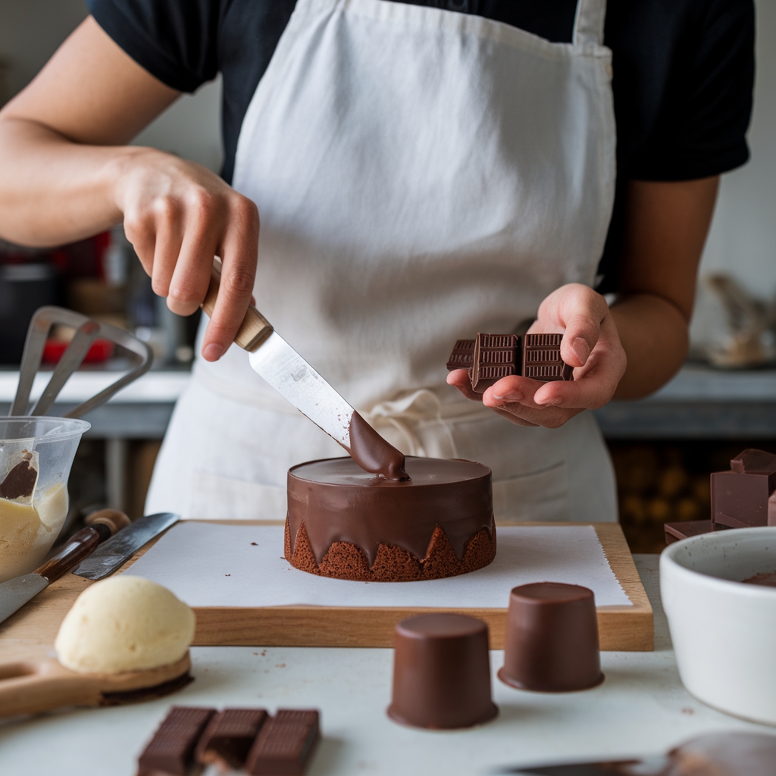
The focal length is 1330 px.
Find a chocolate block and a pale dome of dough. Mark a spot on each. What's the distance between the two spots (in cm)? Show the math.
Chocolate block: pixel (229, 737), depth ~ 63.5 cm
Pale dome of dough: pixel (124, 627), depth ~ 69.8 cm
Difference across the image ~ 7.5 cm
Depth difference = 69.8 - 63.5 = 6.3 cm
Distance = sqrt(difference across the image**2 + depth difference**2) = sqrt(7.5**2 + 6.3**2) = 9.8 cm
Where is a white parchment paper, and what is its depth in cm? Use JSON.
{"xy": [282, 584], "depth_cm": 84.1}
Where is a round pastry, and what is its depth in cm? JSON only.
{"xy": [389, 520], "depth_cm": 84.3}
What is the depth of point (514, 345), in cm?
88.3
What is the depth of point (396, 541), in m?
0.845
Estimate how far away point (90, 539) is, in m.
0.904
